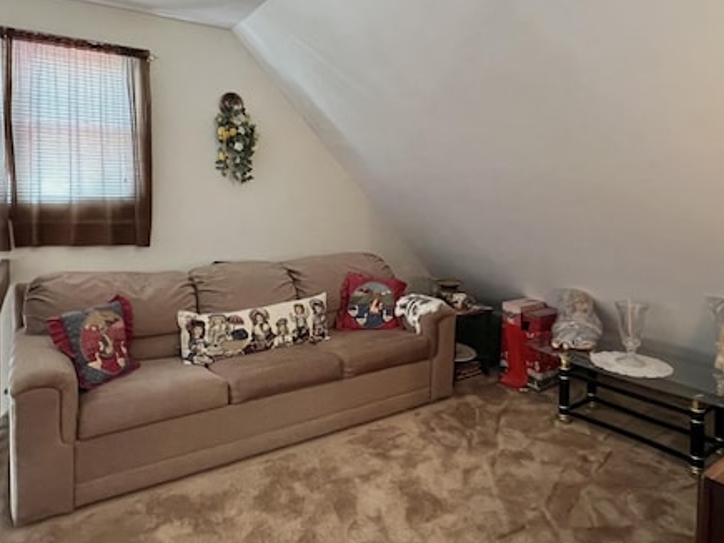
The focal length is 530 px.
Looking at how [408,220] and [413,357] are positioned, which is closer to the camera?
[413,357]

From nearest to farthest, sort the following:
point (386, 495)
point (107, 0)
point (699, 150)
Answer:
point (699, 150), point (386, 495), point (107, 0)

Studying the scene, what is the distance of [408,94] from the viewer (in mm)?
2839

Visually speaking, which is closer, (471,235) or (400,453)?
(400,453)

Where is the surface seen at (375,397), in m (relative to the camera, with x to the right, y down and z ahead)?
(0.08, 0.74, 3.25)

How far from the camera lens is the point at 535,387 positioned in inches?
148

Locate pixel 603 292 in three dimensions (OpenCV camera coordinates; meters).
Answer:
(1.56, 0.13, 3.43)

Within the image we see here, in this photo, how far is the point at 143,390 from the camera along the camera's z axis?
99.7 inches

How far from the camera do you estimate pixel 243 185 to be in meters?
3.74

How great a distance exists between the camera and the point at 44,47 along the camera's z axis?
2889 mm

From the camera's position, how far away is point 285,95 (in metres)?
3.81

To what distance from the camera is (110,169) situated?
319 cm

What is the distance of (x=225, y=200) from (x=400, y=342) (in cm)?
154

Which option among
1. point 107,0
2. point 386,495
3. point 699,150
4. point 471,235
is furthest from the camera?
point 471,235

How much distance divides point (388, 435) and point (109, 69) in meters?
2.69

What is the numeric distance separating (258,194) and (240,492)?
204cm

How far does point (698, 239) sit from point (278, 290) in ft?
7.77

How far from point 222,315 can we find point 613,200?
2.22 meters

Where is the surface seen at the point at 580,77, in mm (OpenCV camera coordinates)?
(898, -800, 2097)

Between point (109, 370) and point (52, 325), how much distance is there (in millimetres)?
343

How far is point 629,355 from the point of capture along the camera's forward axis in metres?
3.20

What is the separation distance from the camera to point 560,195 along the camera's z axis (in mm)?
2869

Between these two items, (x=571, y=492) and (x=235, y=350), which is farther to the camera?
(x=235, y=350)
